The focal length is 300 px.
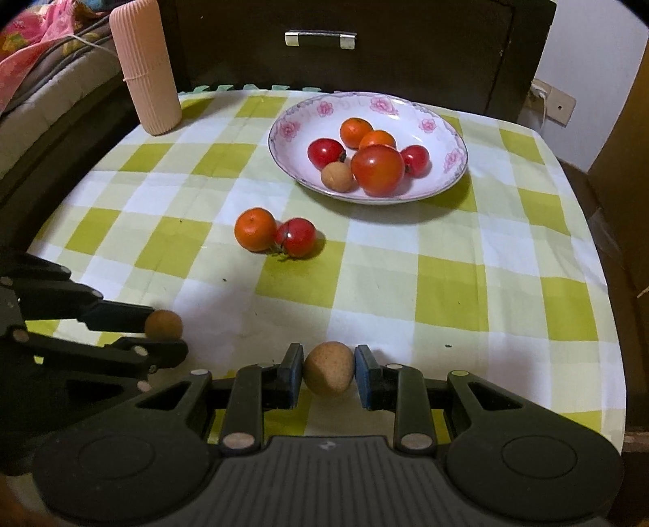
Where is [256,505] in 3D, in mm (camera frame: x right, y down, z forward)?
(-12, 37, 39)

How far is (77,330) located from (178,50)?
421 mm

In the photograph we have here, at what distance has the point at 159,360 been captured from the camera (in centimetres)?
13.0

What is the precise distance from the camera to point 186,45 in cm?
31.3

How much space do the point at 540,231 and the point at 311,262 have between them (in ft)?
0.697

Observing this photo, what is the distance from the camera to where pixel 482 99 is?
0.980 feet

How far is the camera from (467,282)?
0.207 m

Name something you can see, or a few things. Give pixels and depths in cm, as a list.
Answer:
- orange fruit [255, 228]: 20.5 cm
- light brown fruit [328, 368]: 12.7 cm
- white flowered bowl [441, 129]: 26.0 cm
- red fruit [295, 237]: 20.4 cm
- tall pink ribbed cylinder [146, 67]: 22.3 cm
- metal handle [320, 39]: 27.9 cm

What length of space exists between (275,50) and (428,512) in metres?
0.453

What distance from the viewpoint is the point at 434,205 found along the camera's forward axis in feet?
0.802

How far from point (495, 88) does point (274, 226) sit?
32.7cm

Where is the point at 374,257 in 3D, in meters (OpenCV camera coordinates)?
(0.035, -0.018, 0.219)

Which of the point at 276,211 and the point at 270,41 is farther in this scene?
the point at 270,41

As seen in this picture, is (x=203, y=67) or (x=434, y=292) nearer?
(x=434, y=292)

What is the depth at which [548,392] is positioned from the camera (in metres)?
0.159

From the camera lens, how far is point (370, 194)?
9.08 inches

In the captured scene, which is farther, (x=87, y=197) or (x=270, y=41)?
(x=270, y=41)

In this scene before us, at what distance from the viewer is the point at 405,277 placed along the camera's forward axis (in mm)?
210
